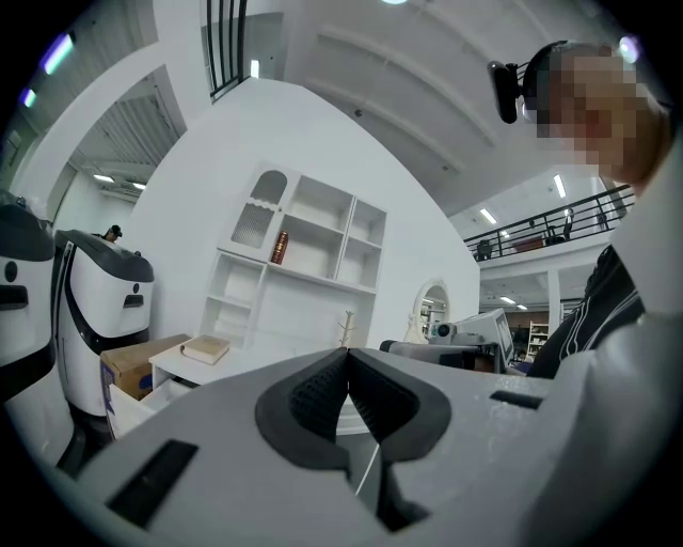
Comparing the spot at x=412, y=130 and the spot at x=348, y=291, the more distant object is the spot at x=412, y=130.
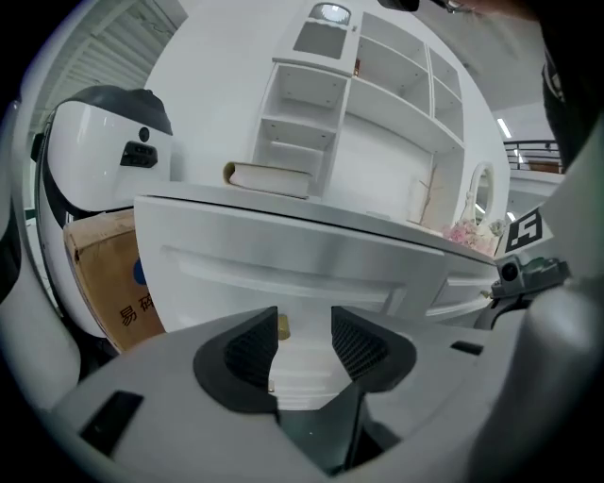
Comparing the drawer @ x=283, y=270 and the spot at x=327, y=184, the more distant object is the spot at x=327, y=184.
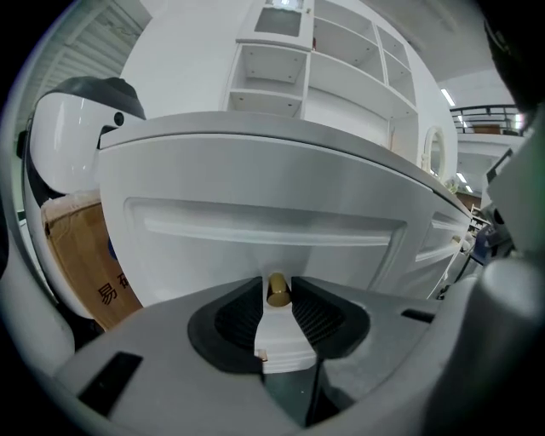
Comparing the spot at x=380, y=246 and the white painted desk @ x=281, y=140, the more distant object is the spot at x=380, y=246.
